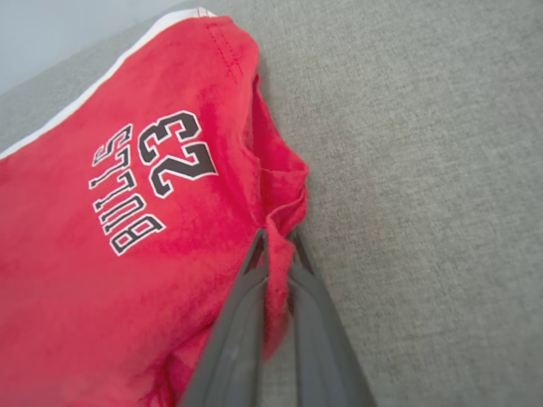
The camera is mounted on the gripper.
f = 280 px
Distance to the point at <181, 30> exceeds distance to the point at <396, 217> by how much, in inches? Digits only.
=> 1.4
Tell which is farther away: the point at <533, 295> or the point at <446, 55>.
=> point at <446, 55>
For this image, determine the depth of the point at <318, 210>. In inches, please. Digits only.
=> 4.2
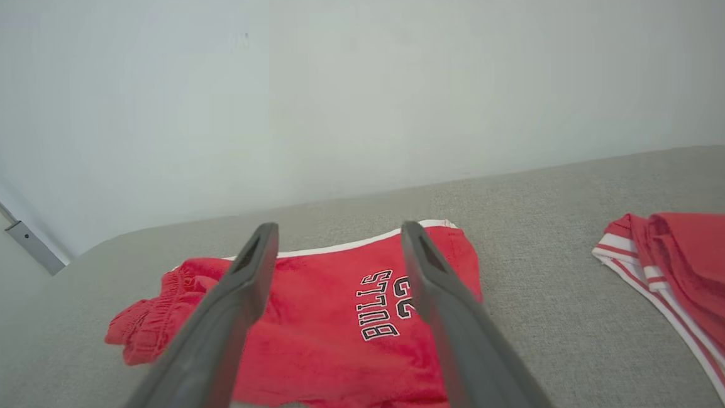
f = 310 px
Distance to the point at <686, 195> exceeds distance to the point at <363, 391> by how much, in inches? Digits only.
=> 4.0
Tell which is farther away: the point at <91, 259> or the point at <485, 14>.
=> point at <91, 259>
For this image, determine the depth of the point at <339, 317>. In inches, please. Digits only.
=> 9.3
